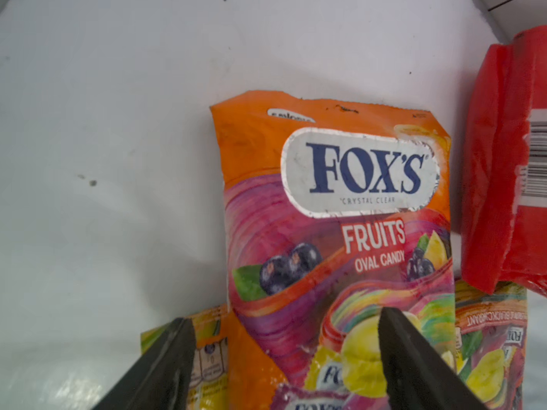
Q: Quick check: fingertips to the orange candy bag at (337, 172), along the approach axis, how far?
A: About 4.0 cm.
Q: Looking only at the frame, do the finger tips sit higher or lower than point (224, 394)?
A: The finger tips are higher in the frame.
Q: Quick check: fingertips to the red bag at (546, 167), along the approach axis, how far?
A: About 5.9 cm.
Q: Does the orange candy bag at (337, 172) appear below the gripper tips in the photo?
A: No.
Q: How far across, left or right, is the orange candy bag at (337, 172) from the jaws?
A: Best guess: 3.0 cm to the right.
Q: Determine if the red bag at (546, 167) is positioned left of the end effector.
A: No.
